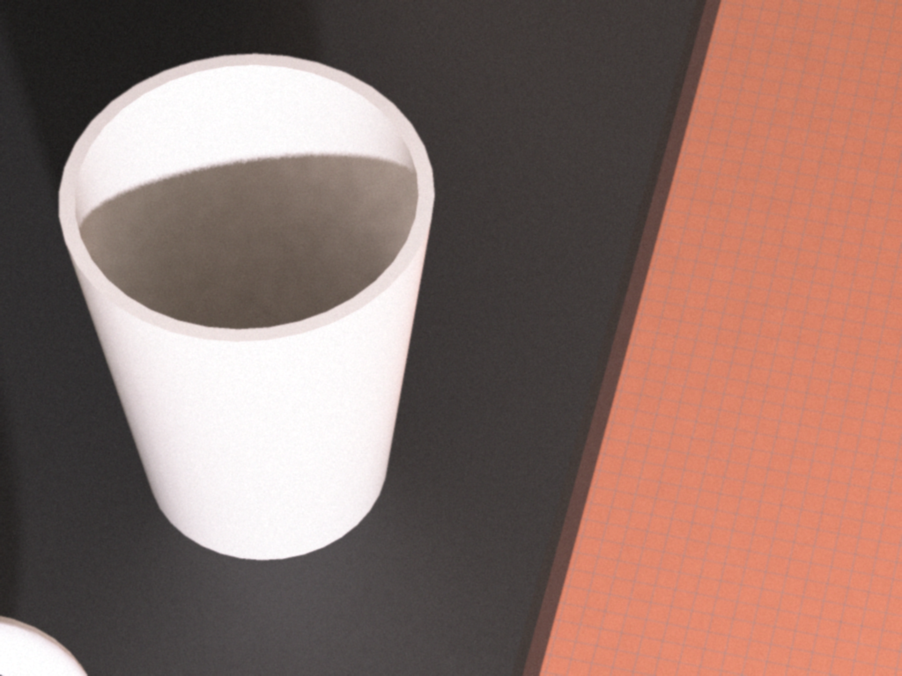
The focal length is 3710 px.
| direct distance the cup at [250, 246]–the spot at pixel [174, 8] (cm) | 11.3 |
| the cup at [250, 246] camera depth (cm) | 76.9 |
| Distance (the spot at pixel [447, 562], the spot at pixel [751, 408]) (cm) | 86.0 |
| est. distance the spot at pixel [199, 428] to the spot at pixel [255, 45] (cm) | 15.7 |
